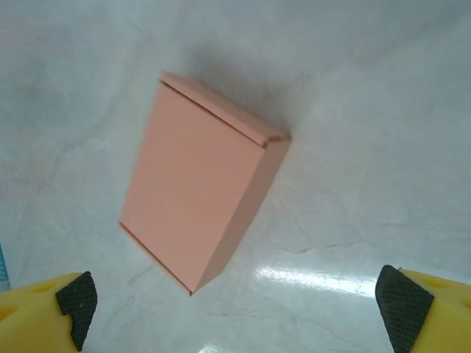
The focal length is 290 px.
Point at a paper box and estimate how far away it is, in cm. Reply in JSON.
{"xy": [199, 191], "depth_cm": 21.3}
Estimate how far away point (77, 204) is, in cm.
40.2
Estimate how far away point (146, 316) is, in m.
0.358
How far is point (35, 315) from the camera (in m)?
0.067
